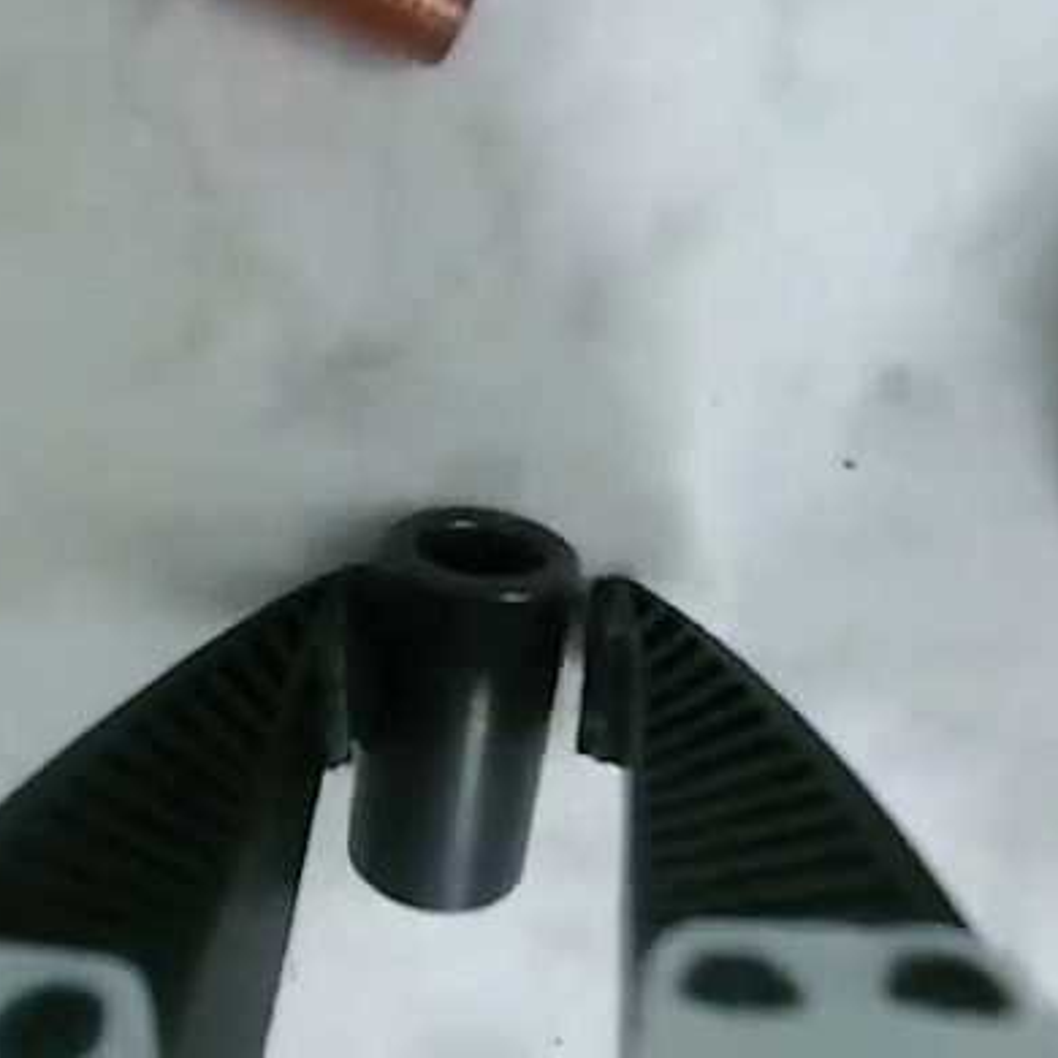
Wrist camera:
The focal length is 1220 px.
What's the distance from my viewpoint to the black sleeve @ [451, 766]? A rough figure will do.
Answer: 12cm
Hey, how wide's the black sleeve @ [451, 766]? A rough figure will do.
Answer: 2cm
